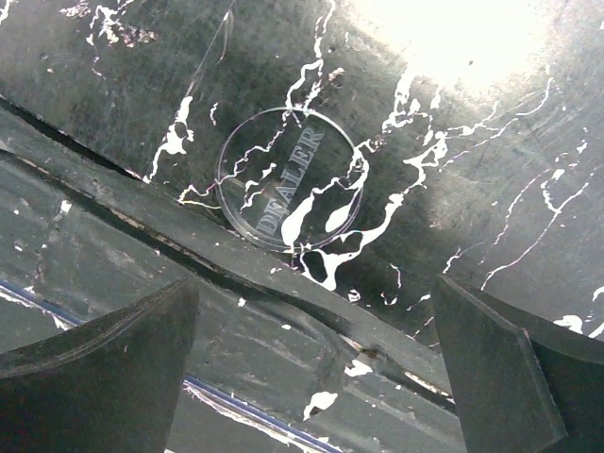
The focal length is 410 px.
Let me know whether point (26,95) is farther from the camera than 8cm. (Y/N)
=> Y
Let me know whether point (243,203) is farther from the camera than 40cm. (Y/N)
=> N
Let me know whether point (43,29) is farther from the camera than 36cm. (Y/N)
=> N
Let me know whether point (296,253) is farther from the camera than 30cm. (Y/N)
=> N
